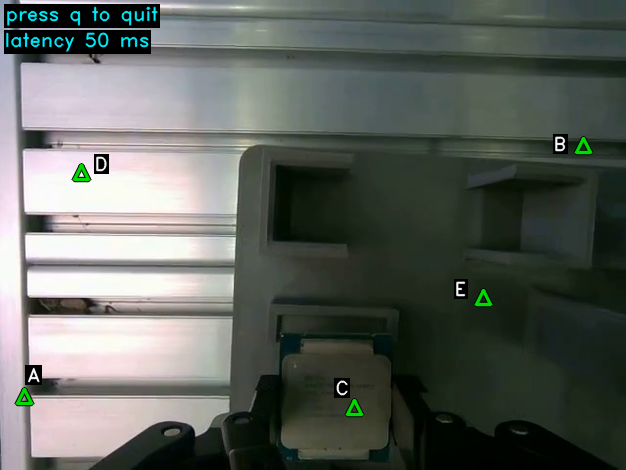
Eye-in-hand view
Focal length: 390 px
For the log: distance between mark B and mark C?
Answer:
0.167 meters
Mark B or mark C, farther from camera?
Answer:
Mark B
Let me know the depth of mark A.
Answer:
0.187 meters
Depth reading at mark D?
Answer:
0.182 meters
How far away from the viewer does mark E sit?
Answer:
0.184 meters
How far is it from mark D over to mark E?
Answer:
0.200 meters
